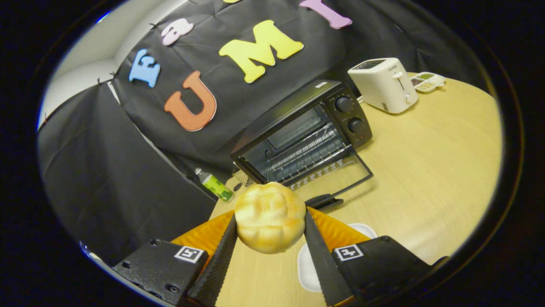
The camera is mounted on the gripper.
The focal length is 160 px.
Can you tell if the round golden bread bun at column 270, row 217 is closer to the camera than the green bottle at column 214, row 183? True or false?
True.

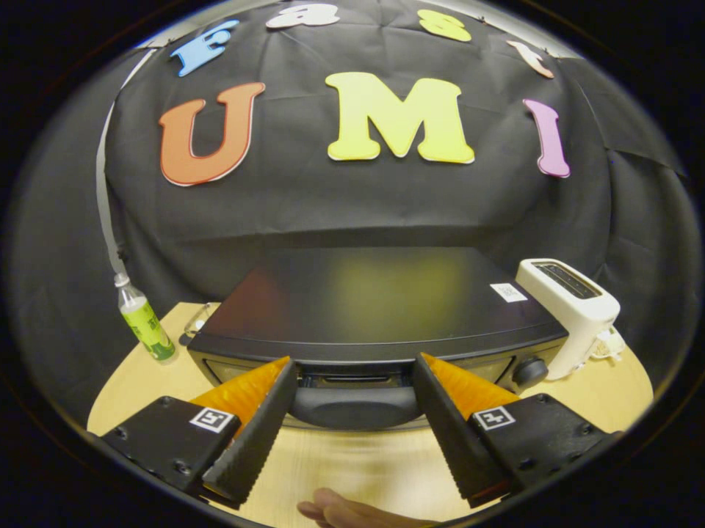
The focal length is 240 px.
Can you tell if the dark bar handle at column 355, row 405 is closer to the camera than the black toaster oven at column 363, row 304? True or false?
True.

